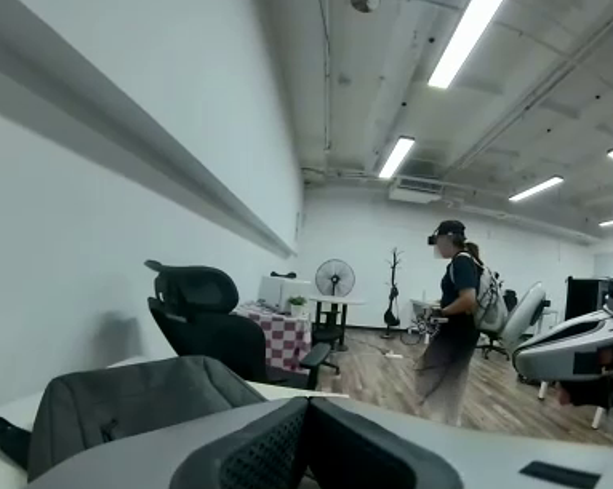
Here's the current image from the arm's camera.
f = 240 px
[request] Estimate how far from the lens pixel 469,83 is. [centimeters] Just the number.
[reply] 231.6
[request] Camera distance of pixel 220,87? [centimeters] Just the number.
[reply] 106.8
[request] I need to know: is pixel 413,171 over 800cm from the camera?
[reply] No
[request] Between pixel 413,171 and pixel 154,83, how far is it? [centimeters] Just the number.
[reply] 462.5
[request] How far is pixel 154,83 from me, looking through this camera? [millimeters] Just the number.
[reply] 624
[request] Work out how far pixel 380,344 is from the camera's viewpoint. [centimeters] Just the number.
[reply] 366.6
